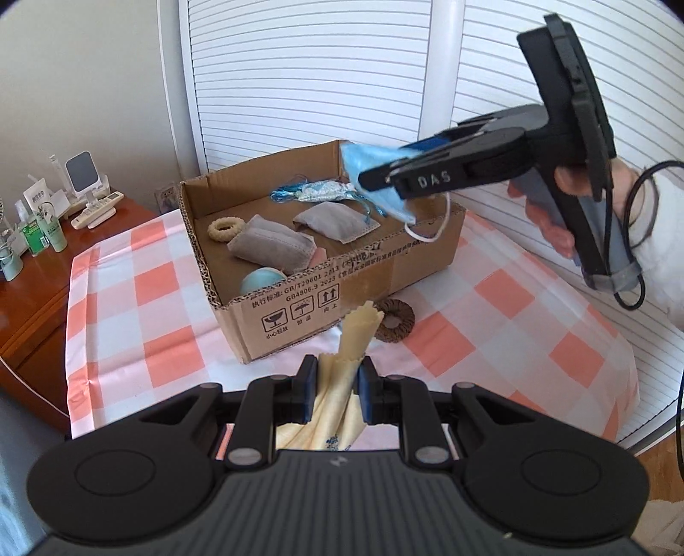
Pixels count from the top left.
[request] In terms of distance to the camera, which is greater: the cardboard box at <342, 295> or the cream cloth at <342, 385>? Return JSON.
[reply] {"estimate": "cardboard box"}
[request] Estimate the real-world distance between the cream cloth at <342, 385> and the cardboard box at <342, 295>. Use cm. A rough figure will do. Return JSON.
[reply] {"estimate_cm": 14}
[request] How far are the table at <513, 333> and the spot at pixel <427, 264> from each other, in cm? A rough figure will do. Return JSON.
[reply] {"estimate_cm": 12}
